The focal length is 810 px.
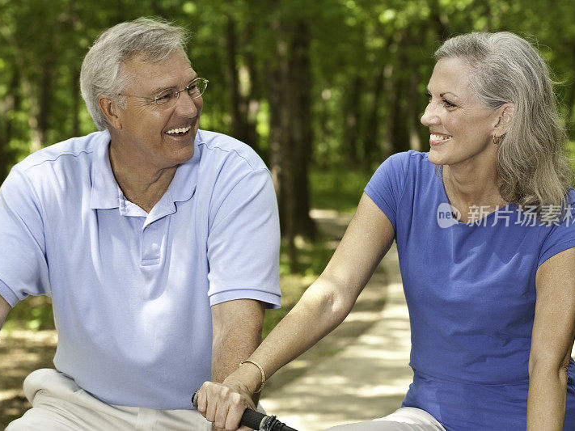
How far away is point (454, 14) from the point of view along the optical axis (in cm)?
1329

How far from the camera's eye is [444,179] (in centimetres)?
264

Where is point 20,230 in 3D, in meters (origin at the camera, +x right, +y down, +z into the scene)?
(-0.85, 0.05, 2.57)

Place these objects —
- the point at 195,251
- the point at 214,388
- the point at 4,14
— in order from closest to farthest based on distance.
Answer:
the point at 214,388 < the point at 195,251 < the point at 4,14

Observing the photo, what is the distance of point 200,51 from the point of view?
18654 mm

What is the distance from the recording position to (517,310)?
7.84 feet

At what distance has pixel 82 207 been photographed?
2625 millimetres

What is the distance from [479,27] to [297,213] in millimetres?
4349

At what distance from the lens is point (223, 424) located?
1.97 meters

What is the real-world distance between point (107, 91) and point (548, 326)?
160cm

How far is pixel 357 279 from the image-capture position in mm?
2530

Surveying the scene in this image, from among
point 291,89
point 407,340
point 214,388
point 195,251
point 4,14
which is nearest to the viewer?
point 214,388

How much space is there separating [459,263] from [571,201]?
38cm

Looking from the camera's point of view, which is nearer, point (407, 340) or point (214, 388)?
point (214, 388)

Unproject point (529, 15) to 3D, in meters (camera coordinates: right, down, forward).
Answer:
(3.82, -3.15, 12.75)

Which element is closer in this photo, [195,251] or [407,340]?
[195,251]

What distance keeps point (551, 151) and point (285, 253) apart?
353 inches

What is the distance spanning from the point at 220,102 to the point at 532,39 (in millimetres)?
22681

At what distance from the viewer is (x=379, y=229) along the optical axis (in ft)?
8.46

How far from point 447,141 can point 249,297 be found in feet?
2.50

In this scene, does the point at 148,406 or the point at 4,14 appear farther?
the point at 4,14

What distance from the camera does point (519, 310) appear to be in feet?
7.84

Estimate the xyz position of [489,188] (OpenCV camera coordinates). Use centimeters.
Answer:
(64, -8, 254)
